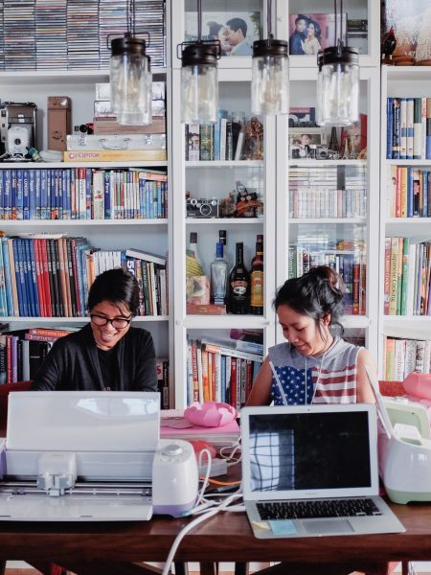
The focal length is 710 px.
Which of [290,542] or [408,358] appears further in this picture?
[408,358]

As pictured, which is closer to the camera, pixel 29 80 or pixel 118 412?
pixel 118 412

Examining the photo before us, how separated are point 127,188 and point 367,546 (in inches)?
83.9

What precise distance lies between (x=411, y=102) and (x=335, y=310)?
1.28 m

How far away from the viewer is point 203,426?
2.25m

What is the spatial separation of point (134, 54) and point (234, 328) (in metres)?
1.80

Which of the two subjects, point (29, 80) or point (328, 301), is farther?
point (29, 80)

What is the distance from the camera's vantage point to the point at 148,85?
1699mm

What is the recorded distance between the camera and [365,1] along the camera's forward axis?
314 cm

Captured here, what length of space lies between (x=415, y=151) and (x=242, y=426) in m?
1.96

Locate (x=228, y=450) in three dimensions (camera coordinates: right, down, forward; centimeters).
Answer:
(4, 48, 209)

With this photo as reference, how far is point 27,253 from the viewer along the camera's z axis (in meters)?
3.31

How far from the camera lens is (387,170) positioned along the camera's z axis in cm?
324

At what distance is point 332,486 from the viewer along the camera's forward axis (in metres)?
1.74

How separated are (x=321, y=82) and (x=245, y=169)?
1.57 metres

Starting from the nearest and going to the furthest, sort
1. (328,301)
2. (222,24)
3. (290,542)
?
1. (290,542)
2. (328,301)
3. (222,24)

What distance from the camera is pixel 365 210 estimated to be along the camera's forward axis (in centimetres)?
321

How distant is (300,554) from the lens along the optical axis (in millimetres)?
1552

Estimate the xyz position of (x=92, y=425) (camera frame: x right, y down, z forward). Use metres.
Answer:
(-0.30, 0.34, 1.75)

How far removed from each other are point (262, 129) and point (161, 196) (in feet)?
1.81

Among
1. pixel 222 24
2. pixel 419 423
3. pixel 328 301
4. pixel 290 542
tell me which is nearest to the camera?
pixel 290 542

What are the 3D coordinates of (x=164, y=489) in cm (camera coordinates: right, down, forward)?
(-12, 46, 164)

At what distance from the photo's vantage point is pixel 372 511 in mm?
1669
